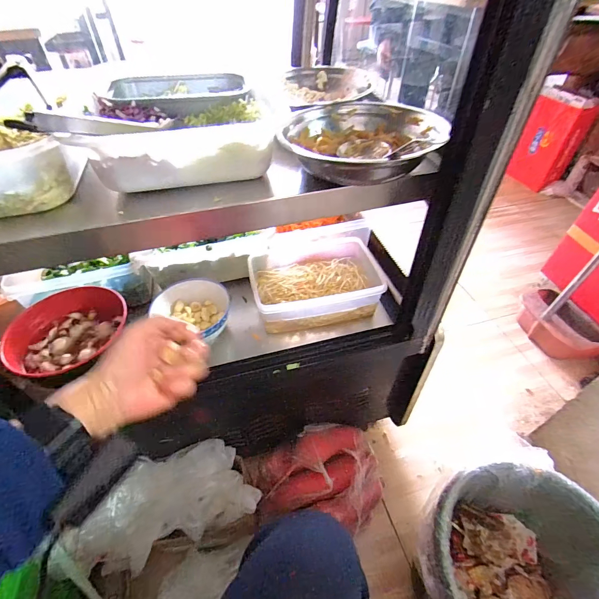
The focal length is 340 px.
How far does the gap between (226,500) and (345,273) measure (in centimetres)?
48.2

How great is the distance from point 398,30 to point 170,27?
1.598m

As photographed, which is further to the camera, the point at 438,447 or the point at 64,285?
the point at 438,447

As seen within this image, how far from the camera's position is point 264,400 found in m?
0.710

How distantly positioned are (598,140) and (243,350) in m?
1.836

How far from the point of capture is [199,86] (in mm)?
563

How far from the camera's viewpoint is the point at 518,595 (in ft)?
1.884

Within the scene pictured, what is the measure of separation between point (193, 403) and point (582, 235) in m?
1.117

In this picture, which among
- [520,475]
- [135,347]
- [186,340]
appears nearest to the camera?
[135,347]

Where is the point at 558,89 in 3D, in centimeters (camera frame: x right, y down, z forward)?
(119.1, -96.7, 156.4)

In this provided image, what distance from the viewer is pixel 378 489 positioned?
0.714 meters

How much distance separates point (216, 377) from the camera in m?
0.688

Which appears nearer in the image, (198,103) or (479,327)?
(198,103)

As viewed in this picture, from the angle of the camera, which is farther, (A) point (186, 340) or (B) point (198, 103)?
(B) point (198, 103)

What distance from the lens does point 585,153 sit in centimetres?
157.4

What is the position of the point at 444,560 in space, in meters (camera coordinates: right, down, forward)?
(0.199, 0.357, 0.465)

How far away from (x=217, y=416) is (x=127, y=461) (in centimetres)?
41.2

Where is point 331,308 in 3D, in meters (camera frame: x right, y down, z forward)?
(0.055, 0.015, 0.578)

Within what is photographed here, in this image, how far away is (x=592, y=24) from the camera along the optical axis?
1404mm

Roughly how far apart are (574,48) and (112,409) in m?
2.154

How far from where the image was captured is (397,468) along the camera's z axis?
0.813 m

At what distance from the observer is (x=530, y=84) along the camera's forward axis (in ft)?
0.982

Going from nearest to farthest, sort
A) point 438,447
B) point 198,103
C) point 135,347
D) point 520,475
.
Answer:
1. point 135,347
2. point 198,103
3. point 520,475
4. point 438,447
